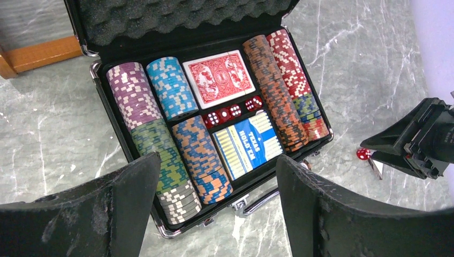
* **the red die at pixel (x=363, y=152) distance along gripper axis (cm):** 16.8
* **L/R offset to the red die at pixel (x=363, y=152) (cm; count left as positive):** -26.9
